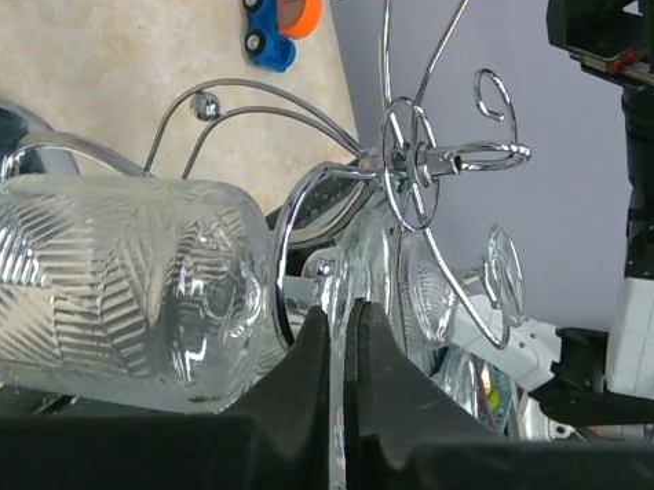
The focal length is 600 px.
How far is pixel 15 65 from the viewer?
438 mm

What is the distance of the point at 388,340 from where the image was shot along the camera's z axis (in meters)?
0.116

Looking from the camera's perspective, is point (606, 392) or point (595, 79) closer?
point (606, 392)

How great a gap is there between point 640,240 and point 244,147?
0.406 meters

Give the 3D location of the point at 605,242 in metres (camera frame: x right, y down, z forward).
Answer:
(0.399, -0.003, 0.837)

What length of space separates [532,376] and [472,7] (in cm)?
49.7

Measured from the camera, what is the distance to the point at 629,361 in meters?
0.564

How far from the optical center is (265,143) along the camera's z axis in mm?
691

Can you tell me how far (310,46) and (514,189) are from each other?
36.2 centimetres

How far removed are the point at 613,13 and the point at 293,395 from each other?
0.398m

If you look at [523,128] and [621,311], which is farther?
[523,128]

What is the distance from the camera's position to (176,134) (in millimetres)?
571

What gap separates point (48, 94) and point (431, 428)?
46.8 cm

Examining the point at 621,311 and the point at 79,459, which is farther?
the point at 621,311

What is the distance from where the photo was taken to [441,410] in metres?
0.082

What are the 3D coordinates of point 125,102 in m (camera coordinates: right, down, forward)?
(-0.174, -0.124, 0.522)

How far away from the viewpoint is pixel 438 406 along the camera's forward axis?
0.275ft

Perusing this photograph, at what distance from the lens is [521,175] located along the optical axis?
86.0cm

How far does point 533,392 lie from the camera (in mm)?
643

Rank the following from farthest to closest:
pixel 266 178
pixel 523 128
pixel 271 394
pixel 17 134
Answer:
1. pixel 523 128
2. pixel 266 178
3. pixel 17 134
4. pixel 271 394

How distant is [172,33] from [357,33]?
0.375 metres

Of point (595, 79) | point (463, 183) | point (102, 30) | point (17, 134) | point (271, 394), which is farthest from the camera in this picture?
point (463, 183)

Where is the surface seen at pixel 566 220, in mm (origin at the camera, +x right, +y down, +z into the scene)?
(349, -35, 851)
